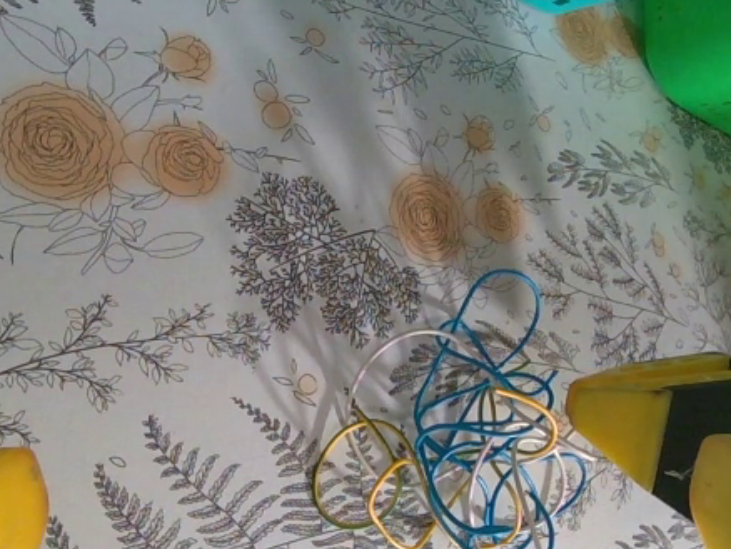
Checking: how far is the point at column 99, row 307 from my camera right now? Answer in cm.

20.2 centimetres.

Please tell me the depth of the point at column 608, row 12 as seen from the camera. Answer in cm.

38.2 centimetres.

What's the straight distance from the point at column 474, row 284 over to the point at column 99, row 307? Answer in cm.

15.5 centimetres.

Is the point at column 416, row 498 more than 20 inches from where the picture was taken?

No.

